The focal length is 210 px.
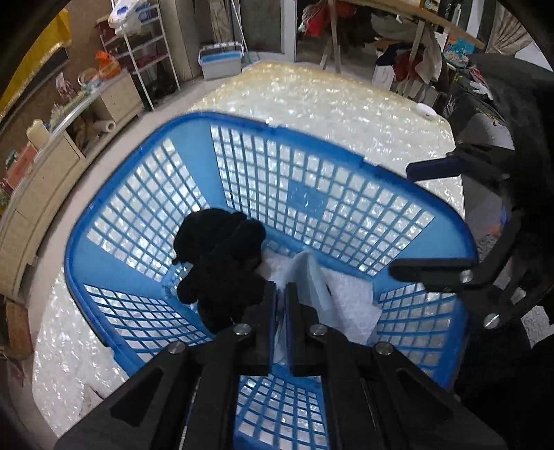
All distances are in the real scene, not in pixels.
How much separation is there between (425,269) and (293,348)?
73 mm

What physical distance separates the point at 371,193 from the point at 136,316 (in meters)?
0.199

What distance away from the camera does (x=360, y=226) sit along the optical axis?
16.9 centimetres

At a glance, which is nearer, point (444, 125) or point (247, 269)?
point (247, 269)

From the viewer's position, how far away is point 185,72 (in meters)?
1.253

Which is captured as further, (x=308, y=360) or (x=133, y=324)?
(x=133, y=324)

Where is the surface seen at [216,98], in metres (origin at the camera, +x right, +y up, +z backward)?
(-0.144, 0.302, -0.394)

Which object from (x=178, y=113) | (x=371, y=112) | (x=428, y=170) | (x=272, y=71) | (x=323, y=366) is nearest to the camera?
(x=323, y=366)

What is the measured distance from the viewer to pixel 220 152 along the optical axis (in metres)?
0.180

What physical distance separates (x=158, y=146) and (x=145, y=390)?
0.564ft

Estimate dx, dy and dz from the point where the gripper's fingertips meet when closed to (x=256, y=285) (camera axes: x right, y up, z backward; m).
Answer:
(-0.018, -0.006, -0.027)

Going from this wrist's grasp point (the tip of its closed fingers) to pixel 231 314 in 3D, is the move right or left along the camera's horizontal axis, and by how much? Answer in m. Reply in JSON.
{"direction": "left", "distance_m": 0.036}

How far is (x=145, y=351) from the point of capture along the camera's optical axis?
90 millimetres

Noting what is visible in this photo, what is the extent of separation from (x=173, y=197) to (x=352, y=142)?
0.935 ft

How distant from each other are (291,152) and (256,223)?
0.069m

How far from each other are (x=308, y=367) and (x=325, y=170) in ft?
0.406

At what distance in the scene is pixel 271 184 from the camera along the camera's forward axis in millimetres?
186

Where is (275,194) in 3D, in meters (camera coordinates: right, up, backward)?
(-0.004, 0.035, -0.194)

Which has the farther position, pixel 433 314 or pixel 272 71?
pixel 272 71

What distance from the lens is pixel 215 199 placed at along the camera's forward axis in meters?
0.235

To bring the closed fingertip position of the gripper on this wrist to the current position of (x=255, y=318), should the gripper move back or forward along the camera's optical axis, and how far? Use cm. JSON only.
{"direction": "back", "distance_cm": 4.2}

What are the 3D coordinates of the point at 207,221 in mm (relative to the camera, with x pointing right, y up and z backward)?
(-65, 9, -180)

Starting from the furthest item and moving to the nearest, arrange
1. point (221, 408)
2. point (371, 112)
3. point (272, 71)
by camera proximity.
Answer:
point (272, 71), point (371, 112), point (221, 408)

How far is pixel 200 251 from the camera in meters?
0.171

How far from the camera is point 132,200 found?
0.144 m

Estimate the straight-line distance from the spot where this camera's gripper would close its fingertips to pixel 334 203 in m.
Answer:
0.081

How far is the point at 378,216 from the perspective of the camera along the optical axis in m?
0.149
